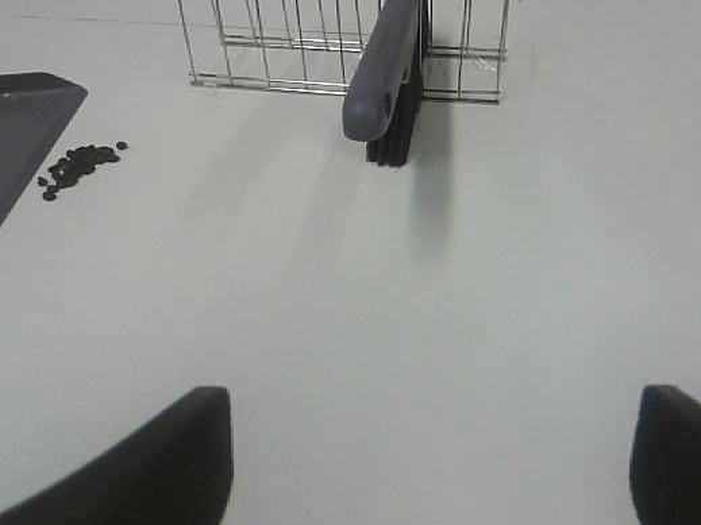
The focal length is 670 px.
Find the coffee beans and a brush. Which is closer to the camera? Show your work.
Coffee beans: pixel (77, 166), depth ≈ 57.4 cm
Brush: pixel (384, 66), depth ≈ 45.0 cm
Depths: 45.0 < 57.4
Closer to the camera: brush
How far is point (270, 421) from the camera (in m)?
0.408
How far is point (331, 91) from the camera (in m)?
0.660
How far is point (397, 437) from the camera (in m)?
0.401
